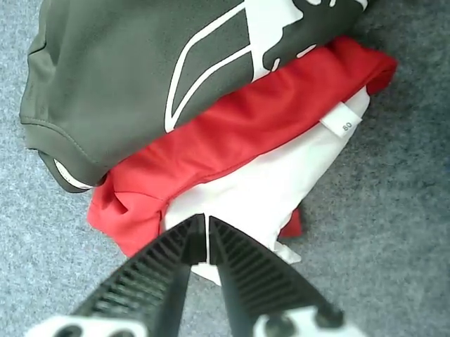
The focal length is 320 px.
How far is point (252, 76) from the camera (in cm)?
15.9
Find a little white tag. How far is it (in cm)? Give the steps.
Location: (341, 121)
Opposite edges: (330, 111), (352, 130)
Size in the image = √((352 - 330)² + (130 - 111)²) = 29 px
True size ≈ 1.5 cm
Depth = focal length × true size / size in the image = 320 × 1.5 / 29 = 16.6 cm
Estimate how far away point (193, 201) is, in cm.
19.6
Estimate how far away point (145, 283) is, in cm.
8.8
